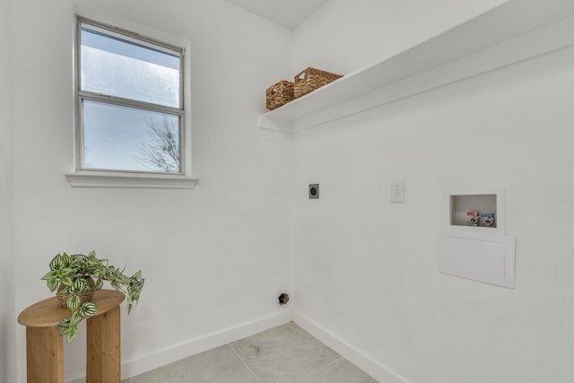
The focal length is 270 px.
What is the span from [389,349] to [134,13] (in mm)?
2705

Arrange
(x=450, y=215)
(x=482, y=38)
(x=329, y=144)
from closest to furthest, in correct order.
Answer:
(x=482, y=38) < (x=450, y=215) < (x=329, y=144)

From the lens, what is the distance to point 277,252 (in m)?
2.42

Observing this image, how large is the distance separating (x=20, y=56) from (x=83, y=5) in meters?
0.48

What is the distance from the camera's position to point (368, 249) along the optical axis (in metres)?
1.82

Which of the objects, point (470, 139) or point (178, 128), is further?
point (178, 128)

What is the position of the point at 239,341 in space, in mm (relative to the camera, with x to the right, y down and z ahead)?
(-383, 1195, 2154)

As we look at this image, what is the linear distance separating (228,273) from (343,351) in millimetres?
1034

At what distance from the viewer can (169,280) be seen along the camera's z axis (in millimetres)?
1892

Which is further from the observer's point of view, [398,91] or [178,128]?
[178,128]

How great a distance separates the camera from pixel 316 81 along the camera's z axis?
1830 millimetres

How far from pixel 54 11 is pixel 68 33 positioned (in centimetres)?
12

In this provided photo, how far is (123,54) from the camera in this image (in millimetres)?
1819

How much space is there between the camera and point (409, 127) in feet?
5.20

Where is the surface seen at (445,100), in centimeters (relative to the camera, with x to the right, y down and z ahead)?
(83, -48, 142)

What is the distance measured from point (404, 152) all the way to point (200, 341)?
1.94 m

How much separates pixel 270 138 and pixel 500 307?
1881mm

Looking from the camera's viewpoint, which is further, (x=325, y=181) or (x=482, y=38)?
(x=325, y=181)

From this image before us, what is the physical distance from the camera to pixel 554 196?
1.08 m

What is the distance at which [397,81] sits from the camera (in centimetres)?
162

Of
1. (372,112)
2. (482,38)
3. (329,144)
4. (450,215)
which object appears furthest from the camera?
(329,144)

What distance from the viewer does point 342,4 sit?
6.72 ft

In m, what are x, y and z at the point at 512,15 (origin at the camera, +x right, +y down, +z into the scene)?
(0.85, -0.67, 1.02)
